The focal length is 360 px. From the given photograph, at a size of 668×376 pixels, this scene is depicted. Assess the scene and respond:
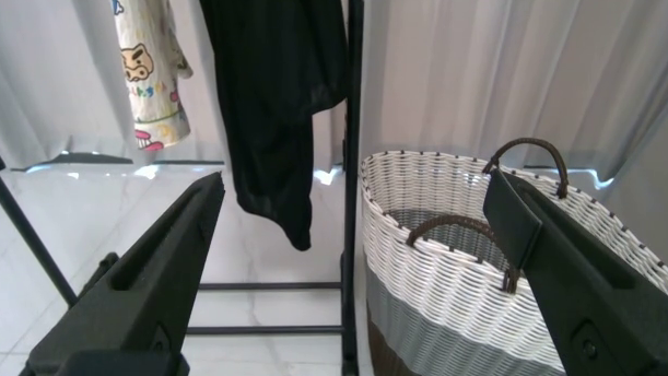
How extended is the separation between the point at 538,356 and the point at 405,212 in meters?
0.406

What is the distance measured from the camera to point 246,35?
0.418 meters

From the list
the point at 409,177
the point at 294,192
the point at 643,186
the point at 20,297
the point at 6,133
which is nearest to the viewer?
the point at 294,192

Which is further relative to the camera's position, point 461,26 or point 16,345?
point 461,26

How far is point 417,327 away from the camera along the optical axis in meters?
0.576

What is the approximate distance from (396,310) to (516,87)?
1130mm

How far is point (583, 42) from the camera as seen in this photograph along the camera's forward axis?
1285mm

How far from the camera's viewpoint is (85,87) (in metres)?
1.411

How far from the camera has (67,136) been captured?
155.2 centimetres

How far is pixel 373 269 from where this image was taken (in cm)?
63.8

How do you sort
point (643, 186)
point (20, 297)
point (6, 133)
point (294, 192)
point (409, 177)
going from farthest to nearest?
point (6, 133) > point (643, 186) > point (20, 297) > point (409, 177) > point (294, 192)

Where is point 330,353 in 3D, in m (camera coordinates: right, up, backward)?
(-0.009, -0.395, -0.838)

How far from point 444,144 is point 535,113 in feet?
1.177

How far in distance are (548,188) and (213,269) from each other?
35.99 inches

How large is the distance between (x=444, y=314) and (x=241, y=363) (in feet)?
1.742

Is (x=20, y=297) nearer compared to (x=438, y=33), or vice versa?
(x=20, y=297)

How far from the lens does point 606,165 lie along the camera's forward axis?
1.554 metres

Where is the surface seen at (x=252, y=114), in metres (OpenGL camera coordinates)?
(-0.133, 0.119, -0.571)

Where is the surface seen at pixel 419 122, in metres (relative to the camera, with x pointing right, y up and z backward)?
(0.346, 0.265, -1.454)

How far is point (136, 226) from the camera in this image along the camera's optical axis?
1.242 metres

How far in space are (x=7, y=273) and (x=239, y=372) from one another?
0.838 meters

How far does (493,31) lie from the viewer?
1239 mm

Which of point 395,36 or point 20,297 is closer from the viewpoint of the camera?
point 20,297
